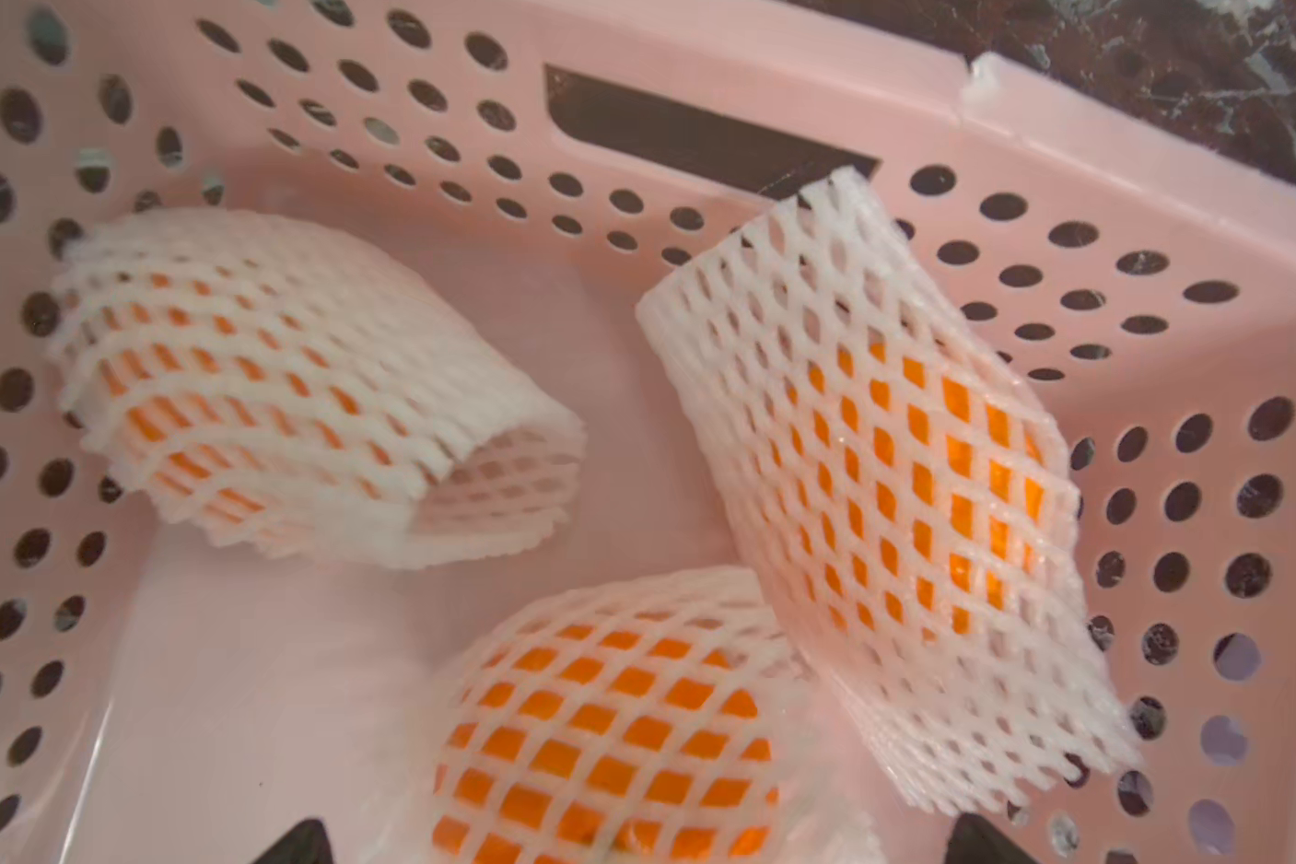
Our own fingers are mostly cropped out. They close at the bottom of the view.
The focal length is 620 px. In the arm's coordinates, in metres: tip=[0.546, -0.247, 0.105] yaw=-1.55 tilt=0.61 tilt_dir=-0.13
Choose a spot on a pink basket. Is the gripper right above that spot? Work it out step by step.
Pink basket: at (64, 698)
Spot straight below the gripper: (630, 812)
Offset right in the image ~ -0.134 m
Offset up in the image ~ 0.012 m
Image right, in the arm's axes = (cos(yaw), sin(yaw)) = (cos(-1.55), sin(-1.55)) = (0.021, -1.000)
Image up, in the arm's axes = (-sin(yaw), cos(yaw)) = (1.000, 0.021)
Move = offset right * image right + offset up * image up = -0.134 * (0.021, -1.000) + 0.012 * (1.000, 0.021) = (0.009, 0.134) m
Target = tip + move = (0.546, -0.247) + (0.009, 0.134) = (0.555, -0.113) m
Length of the move = sqrt(0.009**2 + 0.134**2) = 0.134 m
Lined up (within 0.02 m)? 0.134 >= 0.02, so no
